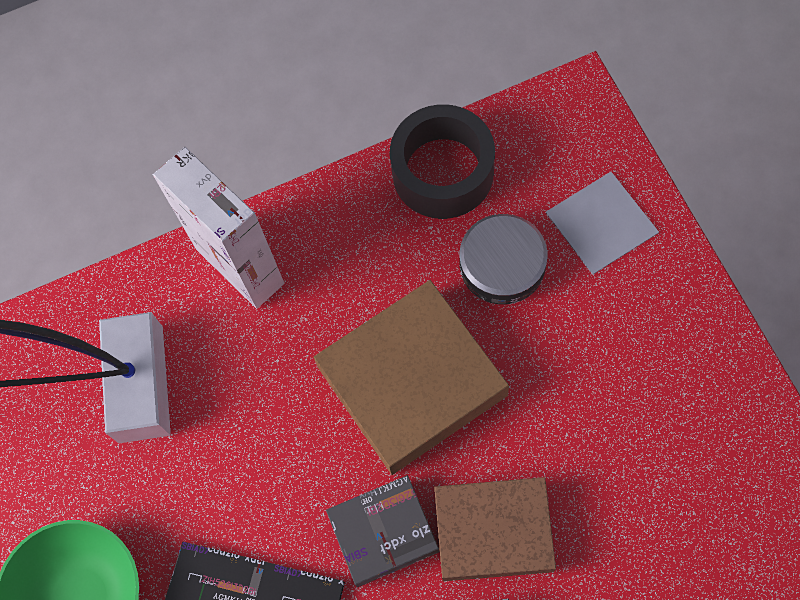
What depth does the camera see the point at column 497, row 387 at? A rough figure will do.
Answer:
I'd estimate 42in.
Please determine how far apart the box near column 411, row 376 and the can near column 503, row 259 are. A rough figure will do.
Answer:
6in
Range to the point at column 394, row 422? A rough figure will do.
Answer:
Around 41in.
